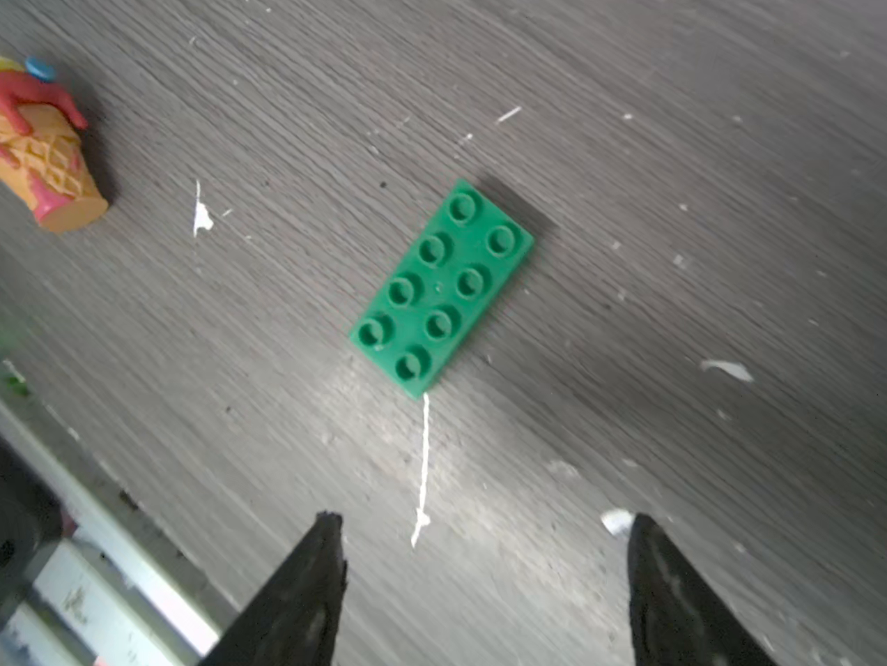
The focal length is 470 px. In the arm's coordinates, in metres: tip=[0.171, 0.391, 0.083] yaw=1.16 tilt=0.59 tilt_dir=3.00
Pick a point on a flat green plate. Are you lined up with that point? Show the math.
Flat green plate: at (442, 285)
Going straight down, the gripper lands at: (532, 448)
Gap right in the picture: about -0.027 m
Gap up in the picture: about 0.052 m
Picture right, in the arm's axes = (cos(yaw), sin(yaw)) = (cos(1.16), sin(1.16)) = (0.399, 0.917)
Picture up, in the arm's axes = (-sin(yaw), cos(yaw)) = (-0.917, 0.399)
Move = gap right * picture right + gap up * picture up = -0.027 * (0.399, 0.917) + 0.052 * (-0.917, 0.399) = (-0.058, -0.004) m
New position = tip + move = (0.171, 0.391) + (-0.058, -0.004) = (0.113, 0.387) m
Length of the move = sqrt((-0.058)^2 + (-0.004)^2) = 0.058 m
Lined up (within 0.02 m)? 0.058 >= 0.02, so no
